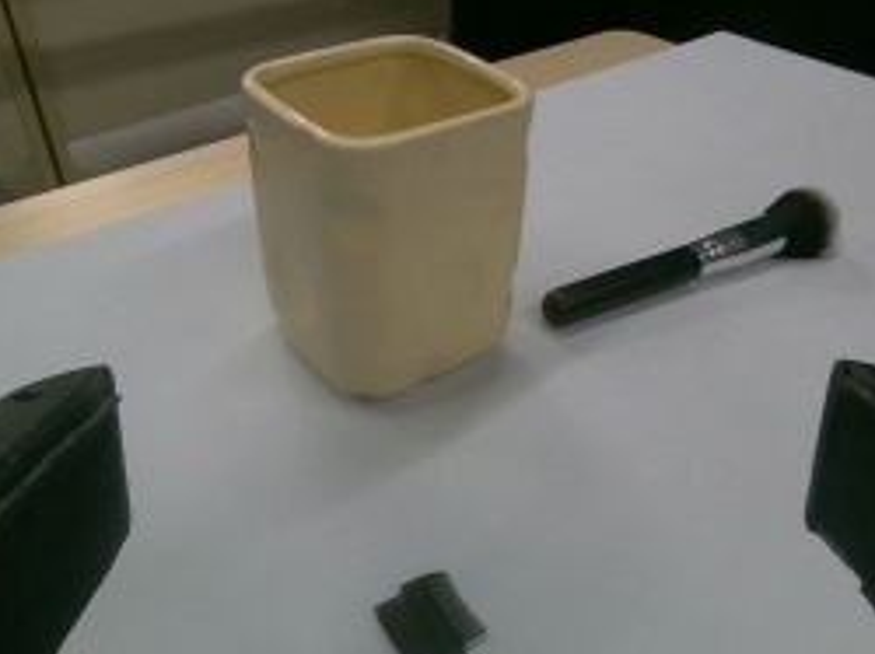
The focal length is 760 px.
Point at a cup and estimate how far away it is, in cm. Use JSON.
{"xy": [393, 218], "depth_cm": 23.5}
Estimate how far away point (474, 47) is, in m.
1.444
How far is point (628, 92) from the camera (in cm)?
52.4
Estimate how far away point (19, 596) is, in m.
0.070
